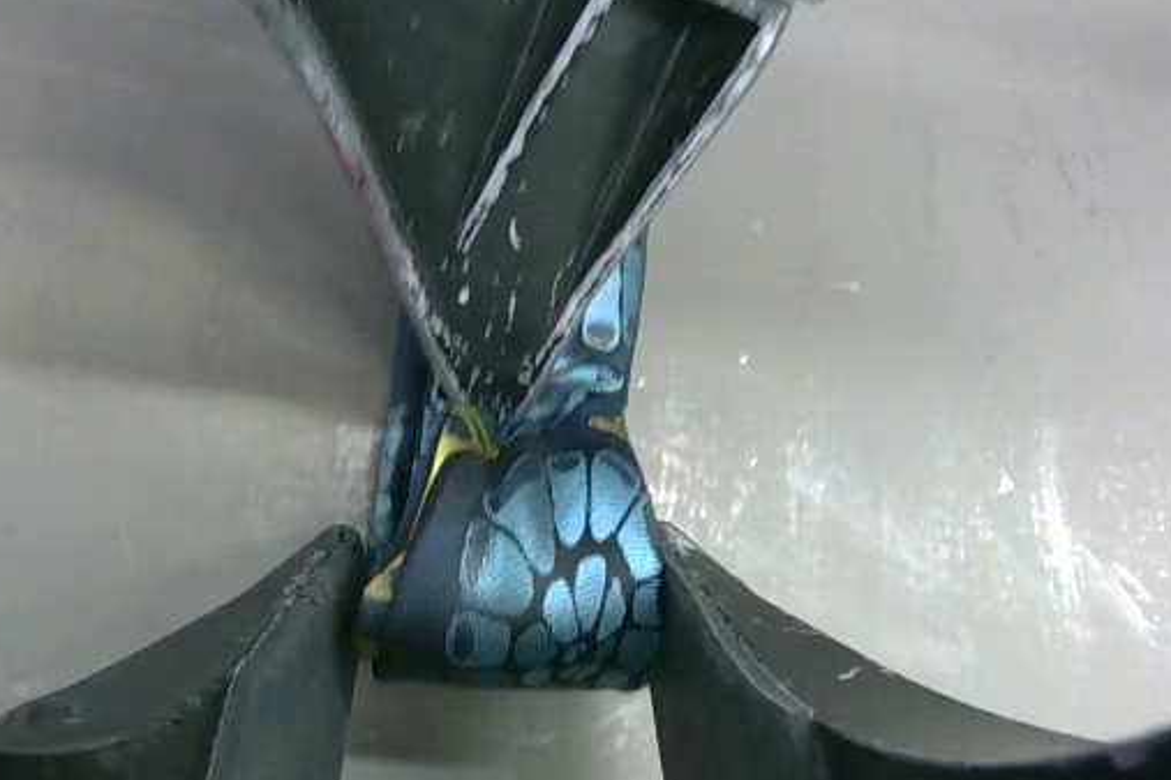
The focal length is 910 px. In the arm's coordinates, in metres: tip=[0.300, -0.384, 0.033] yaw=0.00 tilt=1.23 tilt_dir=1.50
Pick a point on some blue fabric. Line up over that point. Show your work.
Blue fabric: pixel (513, 531)
Where the gripper would land: (498, 546)
Gap right in the picture ≈ -0.001 m
Gap up in the picture ≈ -0.003 m
Picture right, in the arm's axes = (cos(yaw), sin(yaw)) = (cos(0.00), sin(0.00)) = (1.000, 0.000)
Picture up, in the arm's axes = (-sin(yaw), cos(yaw)) = (0.000, 1.000)
Move = gap right · picture right + gap up · picture up = -0.001 · (1.000, 0.000) + (-0.003) · (0.000, 1.000) = (-0.001, -0.003) m
Goal = tip + move = (0.300, -0.384) + (-0.001, -0.003) = (0.299, -0.387) m
Distance to move = √((-0.001)² + (-0.003)²) = 0.003 m
Lined up already (within 0.02 m)? 0.003 < 0.02, so yes
